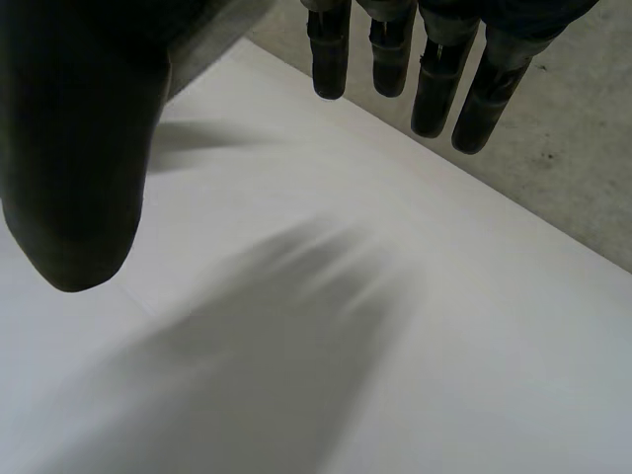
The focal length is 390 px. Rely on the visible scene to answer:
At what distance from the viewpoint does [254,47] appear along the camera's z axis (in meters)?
0.725

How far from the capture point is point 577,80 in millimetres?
498

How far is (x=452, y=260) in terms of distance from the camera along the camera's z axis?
15.63 inches

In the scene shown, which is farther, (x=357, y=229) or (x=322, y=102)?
(x=322, y=102)

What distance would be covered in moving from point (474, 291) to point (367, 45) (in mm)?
452

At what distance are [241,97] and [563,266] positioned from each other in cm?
46.7

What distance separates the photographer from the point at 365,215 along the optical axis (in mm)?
410

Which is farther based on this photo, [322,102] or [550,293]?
[322,102]

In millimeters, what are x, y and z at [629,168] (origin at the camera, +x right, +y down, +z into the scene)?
(406, -84, 494)

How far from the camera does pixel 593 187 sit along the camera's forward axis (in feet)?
1.704

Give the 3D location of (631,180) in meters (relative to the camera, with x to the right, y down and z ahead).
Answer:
(0.411, -0.069, 0.496)

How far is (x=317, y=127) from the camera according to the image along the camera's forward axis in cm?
54.1

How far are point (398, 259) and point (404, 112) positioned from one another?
347 mm

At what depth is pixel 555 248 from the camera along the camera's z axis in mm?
497

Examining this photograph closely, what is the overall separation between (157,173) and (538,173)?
1.654 ft

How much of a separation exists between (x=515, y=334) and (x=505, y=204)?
25.6cm

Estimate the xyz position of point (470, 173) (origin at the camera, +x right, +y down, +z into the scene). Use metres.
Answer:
(0.244, -0.094, 0.600)

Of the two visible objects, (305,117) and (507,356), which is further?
(305,117)

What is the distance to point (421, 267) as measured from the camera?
37.4cm

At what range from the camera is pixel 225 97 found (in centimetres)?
52.8

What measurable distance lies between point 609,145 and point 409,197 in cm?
28.0
